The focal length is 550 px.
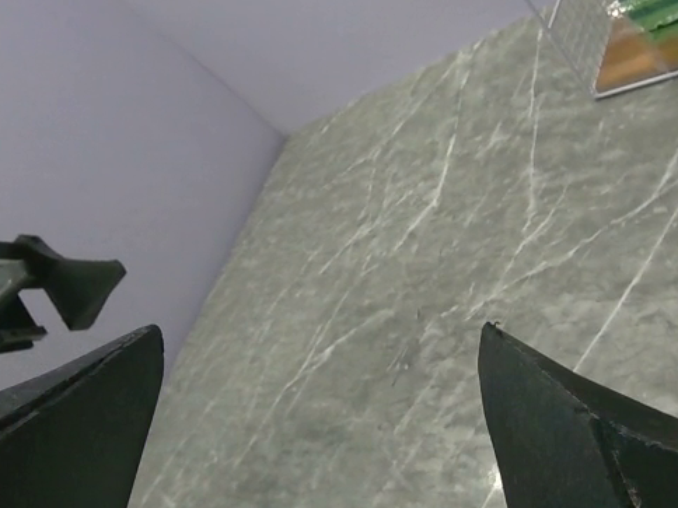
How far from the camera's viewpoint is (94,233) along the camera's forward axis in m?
0.87

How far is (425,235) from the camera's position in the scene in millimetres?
565

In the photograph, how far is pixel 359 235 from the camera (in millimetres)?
660

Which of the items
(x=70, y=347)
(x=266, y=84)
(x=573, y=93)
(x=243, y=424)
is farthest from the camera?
(x=266, y=84)

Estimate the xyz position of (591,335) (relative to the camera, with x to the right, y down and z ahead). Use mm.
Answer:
(169, 55, 366)

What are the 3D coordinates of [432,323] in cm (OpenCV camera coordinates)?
(8.2, 6.2, 48.6)

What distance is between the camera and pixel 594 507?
0.08 metres

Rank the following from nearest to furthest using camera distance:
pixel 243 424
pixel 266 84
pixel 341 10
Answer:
pixel 243 424 < pixel 341 10 < pixel 266 84

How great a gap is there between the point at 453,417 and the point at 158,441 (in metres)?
0.51

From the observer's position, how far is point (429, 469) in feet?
1.32

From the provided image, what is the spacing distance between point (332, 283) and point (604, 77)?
1.134 feet

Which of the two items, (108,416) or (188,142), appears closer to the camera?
(108,416)

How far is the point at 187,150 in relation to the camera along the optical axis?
0.98m

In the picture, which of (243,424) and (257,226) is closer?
(243,424)

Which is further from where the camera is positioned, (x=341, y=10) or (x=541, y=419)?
(x=341, y=10)

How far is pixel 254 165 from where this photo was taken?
1.06 metres

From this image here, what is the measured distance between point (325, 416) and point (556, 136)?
33.7 centimetres

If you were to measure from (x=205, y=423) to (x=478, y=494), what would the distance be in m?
0.43

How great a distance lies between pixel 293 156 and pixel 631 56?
60.6 cm

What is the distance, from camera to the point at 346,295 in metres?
0.61

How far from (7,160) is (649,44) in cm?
82.4

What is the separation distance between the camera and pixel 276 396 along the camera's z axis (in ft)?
1.99

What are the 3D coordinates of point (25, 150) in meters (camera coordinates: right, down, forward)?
(-0.471, -0.156, 0.824)
